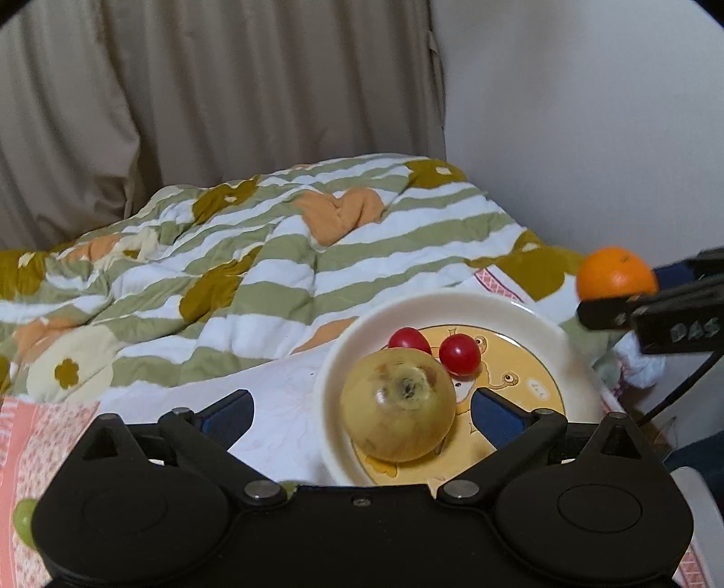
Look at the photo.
1. Compared with the spot now at the image centre, does the cream plate at (534, 317) slip out of the picture earlier or later when the camera turns left?
earlier
2. Sorting the image centre and the cream plate at (534, 317) by x ascending, which comes first, the centre or the object?
the centre
